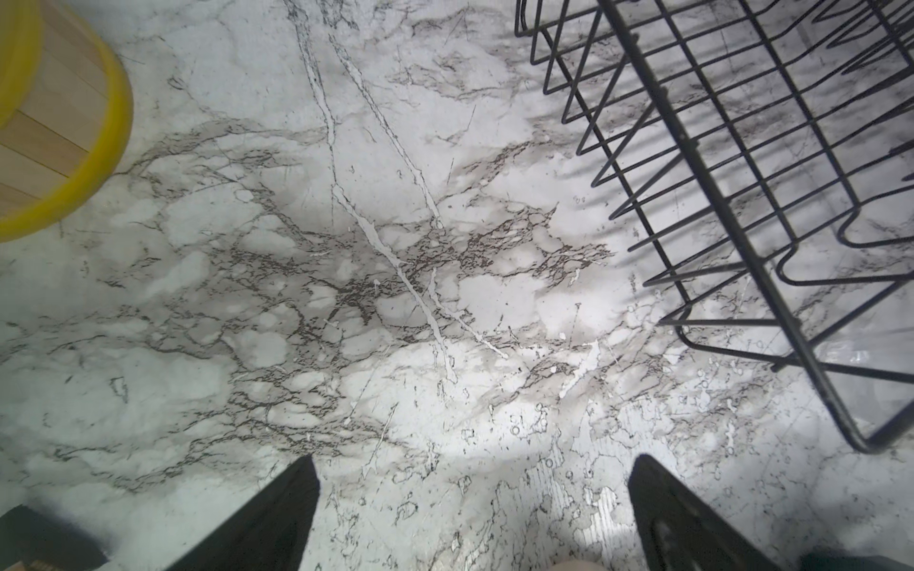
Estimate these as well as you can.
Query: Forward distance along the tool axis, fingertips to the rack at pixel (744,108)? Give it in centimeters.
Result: 25.8
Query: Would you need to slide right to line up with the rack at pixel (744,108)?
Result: yes
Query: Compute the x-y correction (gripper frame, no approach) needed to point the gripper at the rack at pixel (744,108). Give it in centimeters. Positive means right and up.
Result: [24.5, 9.7]
